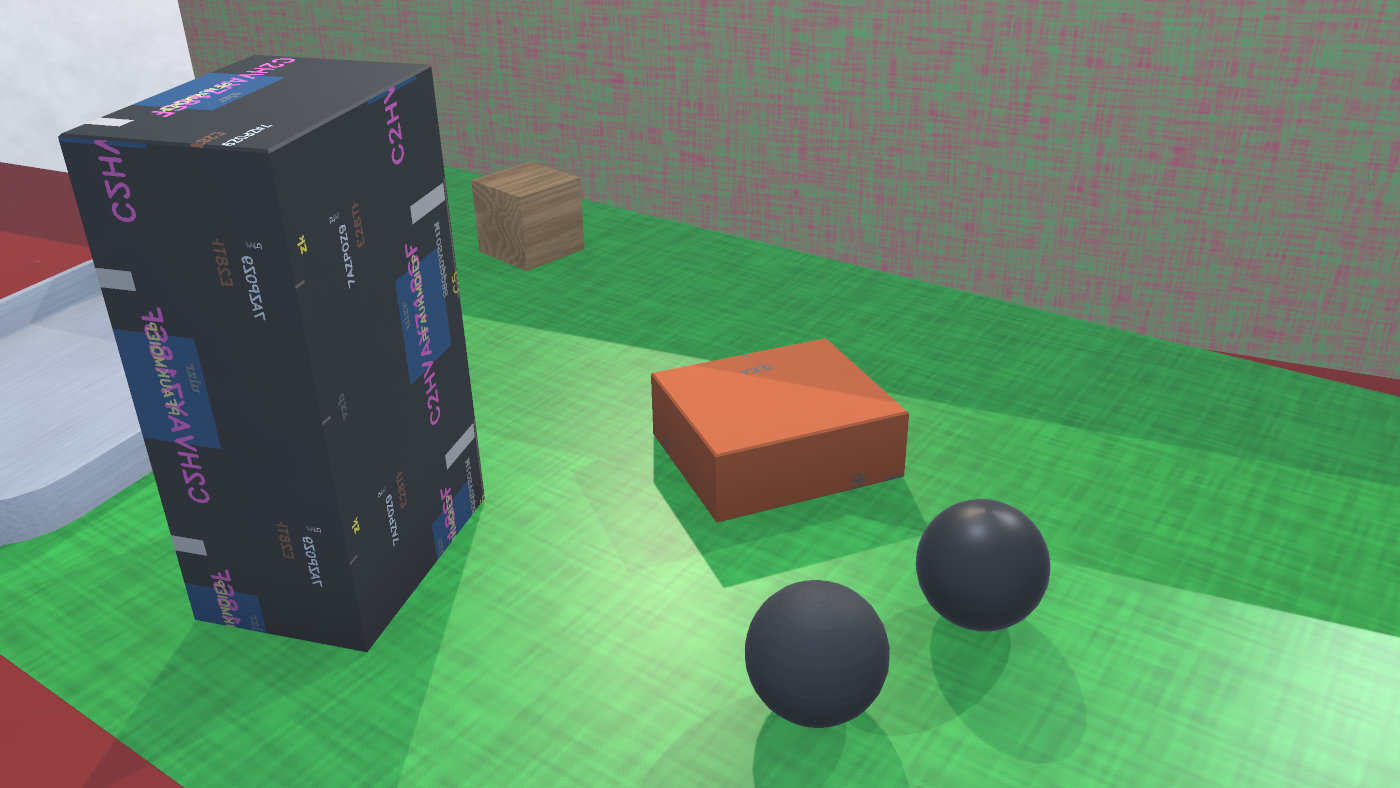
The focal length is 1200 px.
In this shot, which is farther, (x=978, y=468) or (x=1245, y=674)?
(x=978, y=468)

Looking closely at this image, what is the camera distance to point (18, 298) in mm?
597

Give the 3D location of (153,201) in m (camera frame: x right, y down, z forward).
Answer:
(-0.148, -0.052, 0.324)

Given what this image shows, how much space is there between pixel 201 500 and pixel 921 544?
0.23 meters

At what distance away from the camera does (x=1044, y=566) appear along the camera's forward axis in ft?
1.24

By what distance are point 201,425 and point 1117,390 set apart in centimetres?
37.9

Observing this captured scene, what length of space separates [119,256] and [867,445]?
266mm

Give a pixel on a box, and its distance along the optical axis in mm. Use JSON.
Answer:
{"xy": [777, 428], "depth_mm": 450}

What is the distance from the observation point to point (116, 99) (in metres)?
2.55

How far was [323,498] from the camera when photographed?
14.19 inches

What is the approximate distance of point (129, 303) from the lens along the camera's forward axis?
344 millimetres

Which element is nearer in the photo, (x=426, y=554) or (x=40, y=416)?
(x=426, y=554)

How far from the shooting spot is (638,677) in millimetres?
377

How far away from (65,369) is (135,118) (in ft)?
0.90

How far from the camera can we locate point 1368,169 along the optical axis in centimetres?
80.3

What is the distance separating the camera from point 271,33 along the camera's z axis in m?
1.11

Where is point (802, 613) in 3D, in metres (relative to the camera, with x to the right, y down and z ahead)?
(0.029, 0.062, 0.340)

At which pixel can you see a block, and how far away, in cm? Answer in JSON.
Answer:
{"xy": [528, 215], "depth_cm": 64.9}

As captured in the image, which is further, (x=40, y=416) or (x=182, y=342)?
(x=40, y=416)
